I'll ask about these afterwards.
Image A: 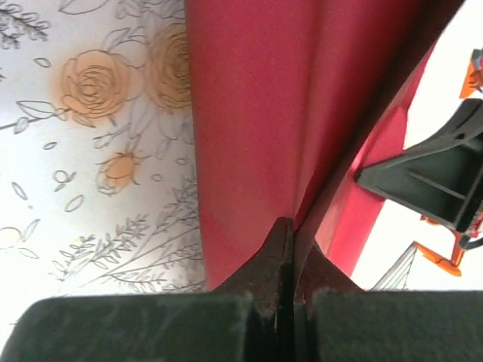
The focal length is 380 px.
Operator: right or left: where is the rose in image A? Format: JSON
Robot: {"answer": "left"}
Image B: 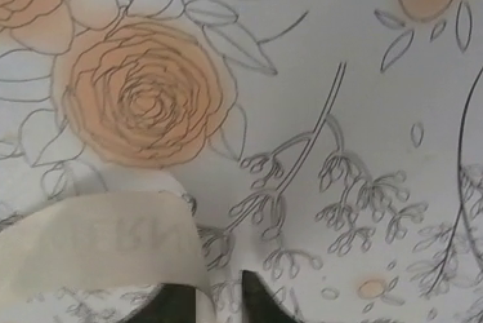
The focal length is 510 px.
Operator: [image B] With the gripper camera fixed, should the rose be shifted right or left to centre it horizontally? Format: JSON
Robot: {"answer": "right"}
